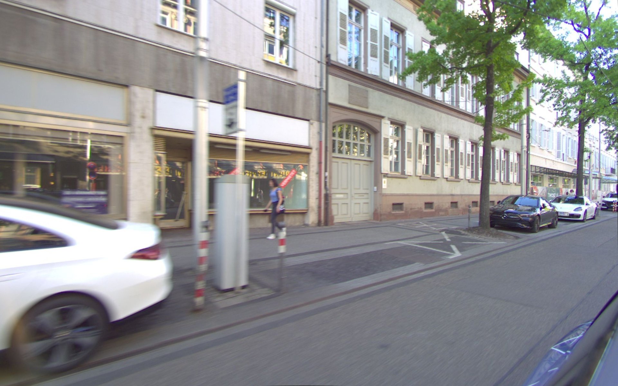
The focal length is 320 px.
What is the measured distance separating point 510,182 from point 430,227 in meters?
16.6

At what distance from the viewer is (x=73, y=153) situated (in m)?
14.6

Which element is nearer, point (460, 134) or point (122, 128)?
point (122, 128)

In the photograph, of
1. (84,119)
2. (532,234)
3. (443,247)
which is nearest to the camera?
(84,119)

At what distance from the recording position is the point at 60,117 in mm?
7069

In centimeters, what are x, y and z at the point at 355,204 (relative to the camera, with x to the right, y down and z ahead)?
(217, 61, 1376)

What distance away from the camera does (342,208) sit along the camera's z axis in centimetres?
1328

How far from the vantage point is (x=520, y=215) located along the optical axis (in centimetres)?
1254

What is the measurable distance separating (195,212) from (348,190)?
8672 mm

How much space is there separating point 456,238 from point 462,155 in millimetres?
10808

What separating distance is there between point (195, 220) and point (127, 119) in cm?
394

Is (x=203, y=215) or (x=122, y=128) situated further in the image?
(x=122, y=128)

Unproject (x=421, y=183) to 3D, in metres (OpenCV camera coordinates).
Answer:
(6.05, -0.30, 16.53)

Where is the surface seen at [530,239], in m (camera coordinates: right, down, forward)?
(7.32, 1.57, 10.37)

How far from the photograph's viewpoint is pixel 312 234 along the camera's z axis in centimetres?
980

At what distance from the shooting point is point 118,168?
7914 mm

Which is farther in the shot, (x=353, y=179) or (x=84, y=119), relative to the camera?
(x=353, y=179)

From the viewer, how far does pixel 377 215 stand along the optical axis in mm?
14342

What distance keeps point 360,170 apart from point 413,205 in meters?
3.88

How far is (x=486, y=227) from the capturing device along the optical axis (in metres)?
11.5

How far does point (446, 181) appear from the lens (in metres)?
18.2

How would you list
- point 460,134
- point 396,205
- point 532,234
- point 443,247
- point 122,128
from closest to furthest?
point 122,128 < point 443,247 < point 532,234 < point 396,205 < point 460,134

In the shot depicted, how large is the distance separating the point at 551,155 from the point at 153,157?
36437 mm
